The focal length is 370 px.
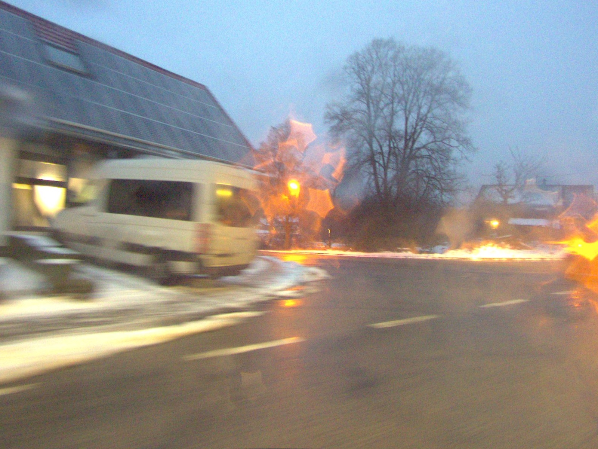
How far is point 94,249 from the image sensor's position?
8.41 metres

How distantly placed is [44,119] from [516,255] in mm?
23463

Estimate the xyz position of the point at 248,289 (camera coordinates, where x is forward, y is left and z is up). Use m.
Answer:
(7.98, 1.11, -1.35)

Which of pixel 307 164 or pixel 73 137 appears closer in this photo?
pixel 73 137

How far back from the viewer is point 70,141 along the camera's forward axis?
34.0 feet

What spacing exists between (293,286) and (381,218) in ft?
74.9

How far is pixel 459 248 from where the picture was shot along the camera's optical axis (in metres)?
25.9

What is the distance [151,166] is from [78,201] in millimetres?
2366

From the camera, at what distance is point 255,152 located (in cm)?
1721

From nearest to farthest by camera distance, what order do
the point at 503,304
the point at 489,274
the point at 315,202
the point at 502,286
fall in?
the point at 503,304
the point at 502,286
the point at 489,274
the point at 315,202

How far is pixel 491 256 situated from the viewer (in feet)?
74.5

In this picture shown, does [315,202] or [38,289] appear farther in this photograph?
[315,202]

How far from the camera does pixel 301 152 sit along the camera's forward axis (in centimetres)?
4075

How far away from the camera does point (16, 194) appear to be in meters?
9.65

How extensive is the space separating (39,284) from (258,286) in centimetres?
431

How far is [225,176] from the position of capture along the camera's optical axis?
750 centimetres

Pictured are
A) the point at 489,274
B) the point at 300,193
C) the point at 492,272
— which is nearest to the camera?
the point at 489,274

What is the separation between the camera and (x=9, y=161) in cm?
953

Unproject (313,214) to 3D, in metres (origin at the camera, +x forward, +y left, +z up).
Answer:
(42.01, -1.59, 1.08)

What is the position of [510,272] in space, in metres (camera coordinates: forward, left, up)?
(12.72, -7.07, -1.56)

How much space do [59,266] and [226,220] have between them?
305 cm

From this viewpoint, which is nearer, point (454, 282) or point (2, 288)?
point (2, 288)

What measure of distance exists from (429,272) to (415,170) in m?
28.7
